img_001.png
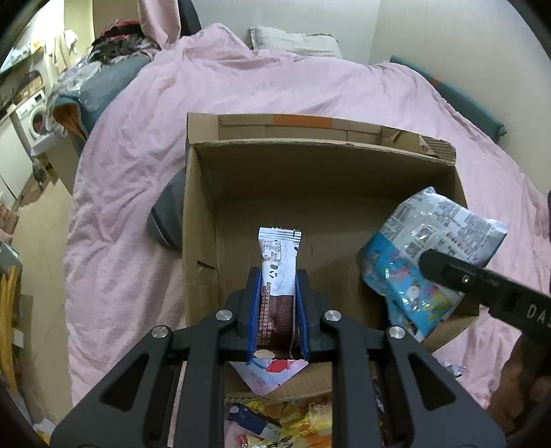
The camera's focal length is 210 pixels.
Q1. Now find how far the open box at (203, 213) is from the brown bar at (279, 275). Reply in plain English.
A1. The distance from the brown bar at (279, 275) to the open box at (203, 213) is 9.0 cm.

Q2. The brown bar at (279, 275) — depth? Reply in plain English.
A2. From the lens, the brown bar at (279, 275) is about 11.3 cm away.

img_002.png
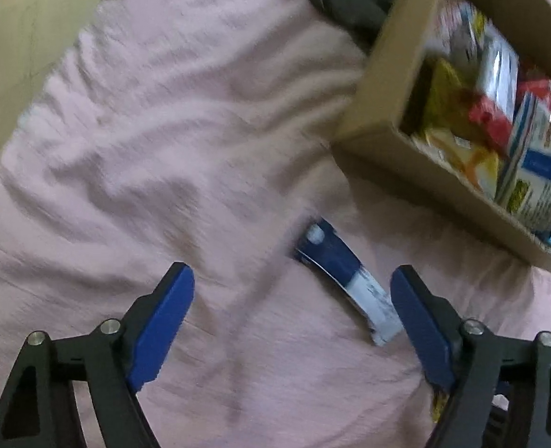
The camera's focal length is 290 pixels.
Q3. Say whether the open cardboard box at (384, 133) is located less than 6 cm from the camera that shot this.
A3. No

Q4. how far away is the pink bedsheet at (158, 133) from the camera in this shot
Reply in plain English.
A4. In camera coordinates, the pink bedsheet at (158, 133) has a depth of 15.8 cm.

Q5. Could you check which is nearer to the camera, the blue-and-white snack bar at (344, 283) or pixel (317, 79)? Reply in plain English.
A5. Between the blue-and-white snack bar at (344, 283) and pixel (317, 79), the one that comes first in depth is the blue-and-white snack bar at (344, 283).

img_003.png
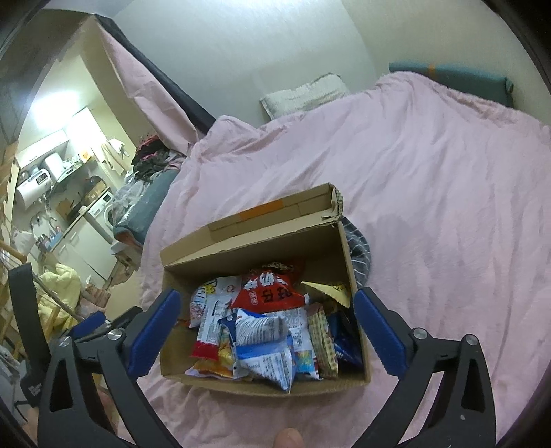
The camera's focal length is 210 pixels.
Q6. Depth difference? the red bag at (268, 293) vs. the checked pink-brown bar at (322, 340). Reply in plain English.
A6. The red bag at (268, 293) sits deeper in the scene than the checked pink-brown bar at (322, 340), by 5.9 cm.

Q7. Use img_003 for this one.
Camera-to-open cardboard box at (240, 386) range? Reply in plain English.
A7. The range from the camera to the open cardboard box at (240, 386) is 20.7 cm.

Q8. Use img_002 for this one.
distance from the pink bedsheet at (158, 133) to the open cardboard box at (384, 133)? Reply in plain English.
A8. Measured point to point, the pink bedsheet at (158, 133) and the open cardboard box at (384, 133) are 12.6 cm apart.

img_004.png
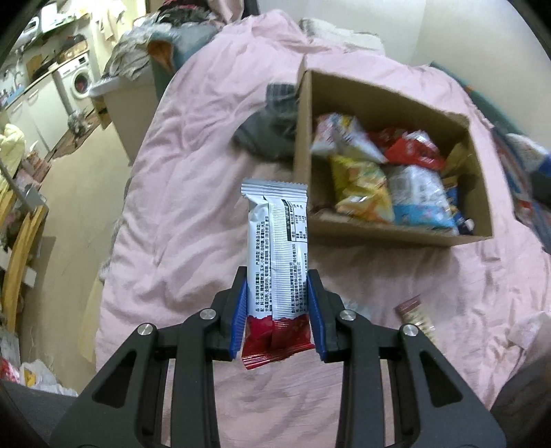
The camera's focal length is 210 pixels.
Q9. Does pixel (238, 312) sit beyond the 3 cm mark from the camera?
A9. Yes

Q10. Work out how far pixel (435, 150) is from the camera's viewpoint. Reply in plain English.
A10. Pixel (435, 150) sits 22.2 cm from the camera.

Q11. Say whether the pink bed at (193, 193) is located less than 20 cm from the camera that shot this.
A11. No

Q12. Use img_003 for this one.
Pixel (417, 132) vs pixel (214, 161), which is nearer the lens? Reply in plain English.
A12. Comparing pixel (417, 132) and pixel (214, 161), the smaller distance from the camera belongs to pixel (417, 132).

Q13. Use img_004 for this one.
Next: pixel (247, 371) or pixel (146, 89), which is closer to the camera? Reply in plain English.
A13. Looking at pixel (247, 371) and pixel (146, 89), the camera sits closer to pixel (247, 371).

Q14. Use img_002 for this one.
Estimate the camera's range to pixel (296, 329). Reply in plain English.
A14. The z-distance from the camera to pixel (296, 329) is 16.1 cm.

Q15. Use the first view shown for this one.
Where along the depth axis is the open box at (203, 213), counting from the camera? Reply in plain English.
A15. Looking through the camera, the open box at (203, 213) is about 16.8 cm away.

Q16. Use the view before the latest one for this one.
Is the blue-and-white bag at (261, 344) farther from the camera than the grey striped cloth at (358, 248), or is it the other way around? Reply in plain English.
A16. In terms of distance to the camera, between the blue-and-white bag at (261, 344) and the grey striped cloth at (358, 248) the larger belongs to the grey striped cloth.

